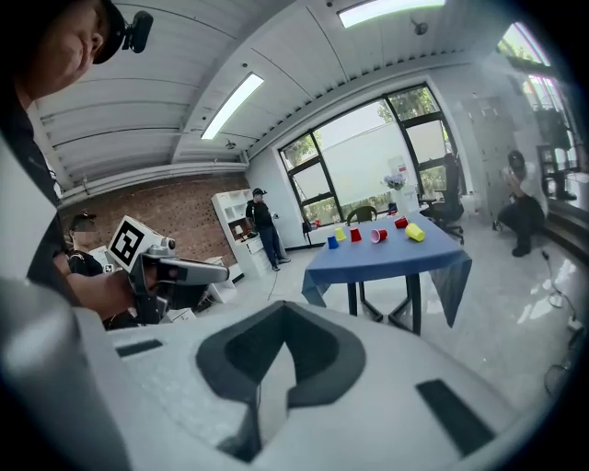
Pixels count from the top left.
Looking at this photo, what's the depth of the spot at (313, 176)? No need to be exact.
Approximately 3.1 meters.
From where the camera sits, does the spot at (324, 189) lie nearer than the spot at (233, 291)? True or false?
False.
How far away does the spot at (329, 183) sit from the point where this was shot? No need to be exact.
Approximately 2.8 meters.
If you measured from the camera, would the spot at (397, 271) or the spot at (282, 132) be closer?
The spot at (397, 271).
